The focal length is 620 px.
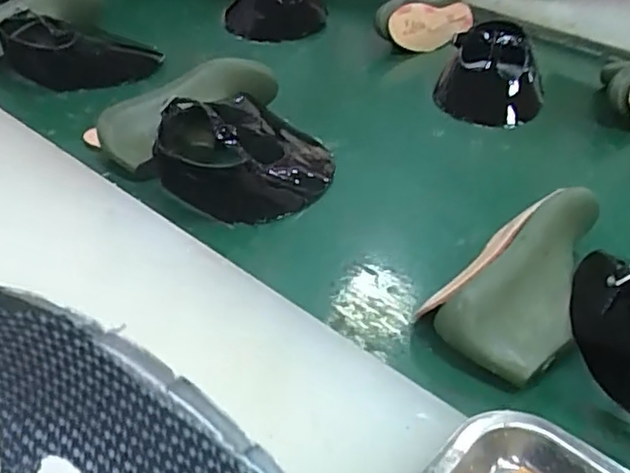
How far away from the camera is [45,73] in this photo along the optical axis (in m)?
0.833

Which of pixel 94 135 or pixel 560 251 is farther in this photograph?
pixel 94 135

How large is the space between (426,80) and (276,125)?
14.19 inches

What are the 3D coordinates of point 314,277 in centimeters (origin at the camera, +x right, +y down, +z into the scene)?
(0.0, 3.8, 58.1)

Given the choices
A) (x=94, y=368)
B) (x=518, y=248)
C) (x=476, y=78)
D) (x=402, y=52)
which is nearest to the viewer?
(x=94, y=368)

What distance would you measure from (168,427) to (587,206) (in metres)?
0.464

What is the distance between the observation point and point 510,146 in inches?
28.07

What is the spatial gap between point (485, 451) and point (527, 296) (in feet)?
0.512

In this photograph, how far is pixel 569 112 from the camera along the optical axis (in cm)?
80.3

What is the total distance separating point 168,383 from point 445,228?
0.462m

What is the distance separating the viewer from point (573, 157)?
2.366ft

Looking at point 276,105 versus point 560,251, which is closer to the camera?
point 560,251

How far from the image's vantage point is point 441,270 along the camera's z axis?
576 mm

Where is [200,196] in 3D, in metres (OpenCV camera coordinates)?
(-0.116, -0.040, 0.631)

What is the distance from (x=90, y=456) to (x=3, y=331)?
45mm

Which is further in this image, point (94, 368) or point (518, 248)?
point (518, 248)

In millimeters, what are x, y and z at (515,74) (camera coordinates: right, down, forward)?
(271, -220, 841)

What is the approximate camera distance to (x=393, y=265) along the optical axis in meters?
0.579

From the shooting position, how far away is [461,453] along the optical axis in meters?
0.321

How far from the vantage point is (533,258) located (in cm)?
47.6

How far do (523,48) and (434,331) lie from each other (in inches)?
20.01

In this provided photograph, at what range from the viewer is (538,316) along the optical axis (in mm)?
450

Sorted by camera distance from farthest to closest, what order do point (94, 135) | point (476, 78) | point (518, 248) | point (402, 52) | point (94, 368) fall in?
point (402, 52) → point (476, 78) → point (94, 135) → point (518, 248) → point (94, 368)
